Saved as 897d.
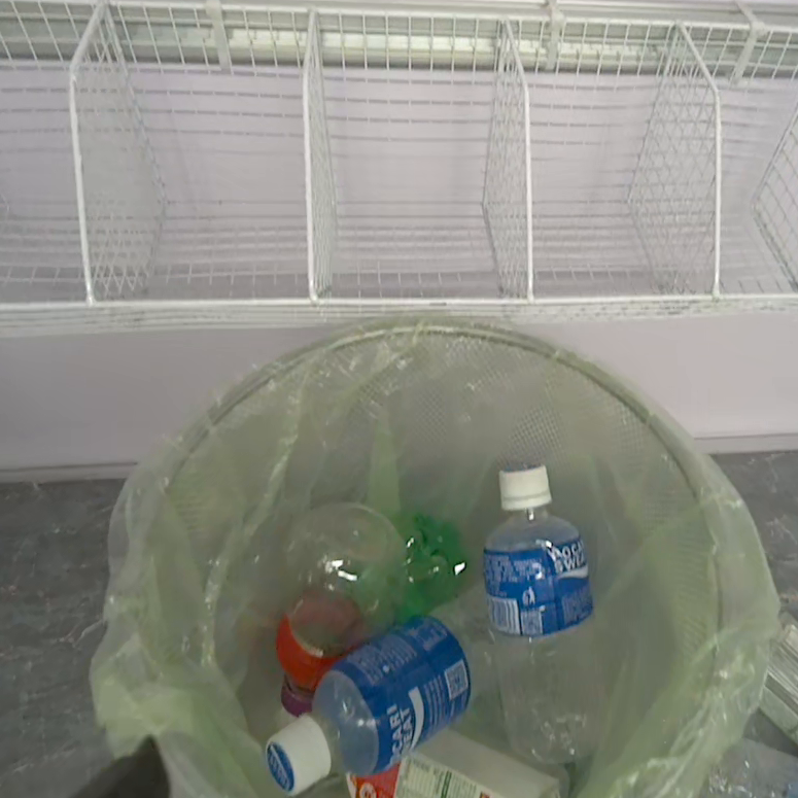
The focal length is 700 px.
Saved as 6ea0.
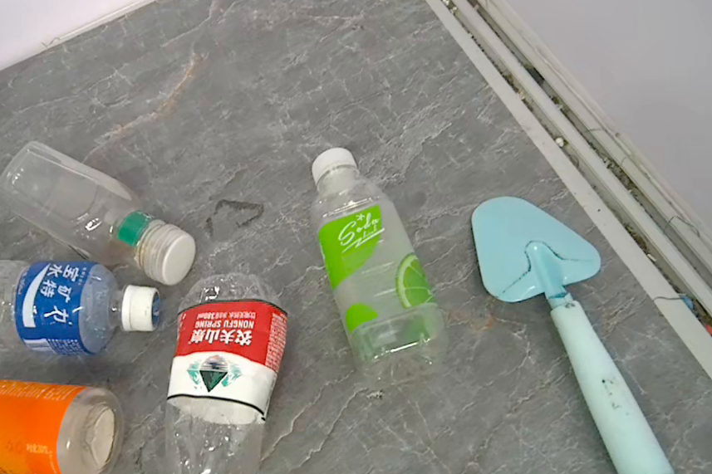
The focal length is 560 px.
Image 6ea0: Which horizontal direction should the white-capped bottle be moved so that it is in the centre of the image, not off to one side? Right.
